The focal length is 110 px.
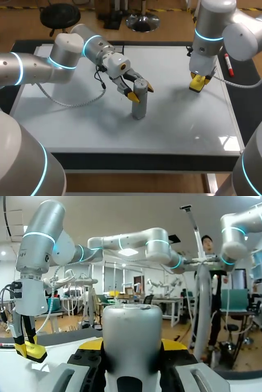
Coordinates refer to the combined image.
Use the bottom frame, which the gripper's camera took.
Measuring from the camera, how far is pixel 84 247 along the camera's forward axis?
1.616ft

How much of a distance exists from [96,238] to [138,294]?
3.95 meters

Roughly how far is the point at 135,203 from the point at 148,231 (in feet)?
5.64

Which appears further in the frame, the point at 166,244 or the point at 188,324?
the point at 188,324

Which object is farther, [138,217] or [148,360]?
[138,217]

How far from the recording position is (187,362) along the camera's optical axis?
0.193 ft

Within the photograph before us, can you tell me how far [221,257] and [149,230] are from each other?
0.49 metres

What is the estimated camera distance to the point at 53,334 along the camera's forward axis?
41.6 centimetres

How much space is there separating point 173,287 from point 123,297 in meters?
2.02

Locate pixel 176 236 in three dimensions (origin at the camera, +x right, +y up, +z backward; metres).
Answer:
(1.349, 1.712, -2.658)

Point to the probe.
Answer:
[131, 342]

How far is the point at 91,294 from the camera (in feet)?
6.78

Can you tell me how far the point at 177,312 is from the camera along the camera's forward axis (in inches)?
122.87

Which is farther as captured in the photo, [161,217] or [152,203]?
[161,217]

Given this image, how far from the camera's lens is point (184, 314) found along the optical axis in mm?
3273

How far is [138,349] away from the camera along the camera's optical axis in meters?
0.07

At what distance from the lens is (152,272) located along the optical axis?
16.233 ft

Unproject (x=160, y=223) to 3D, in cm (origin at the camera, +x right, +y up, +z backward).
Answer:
(68.8, 170.8, -212.2)
